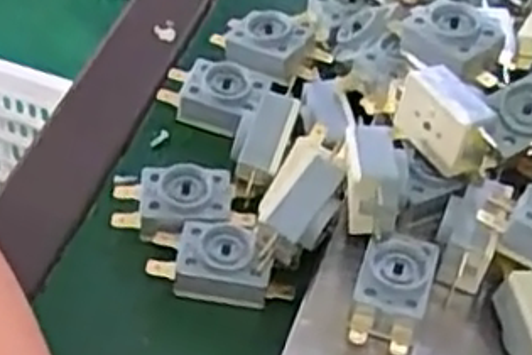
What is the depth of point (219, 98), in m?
0.42
